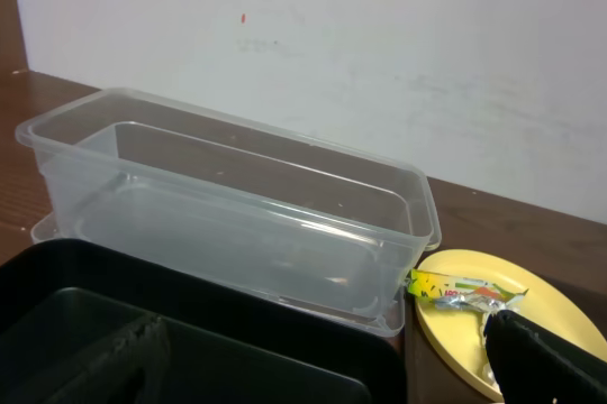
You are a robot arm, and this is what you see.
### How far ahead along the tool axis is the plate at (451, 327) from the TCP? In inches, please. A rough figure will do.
7

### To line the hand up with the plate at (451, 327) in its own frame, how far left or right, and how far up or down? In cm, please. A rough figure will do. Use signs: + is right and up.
11, -17

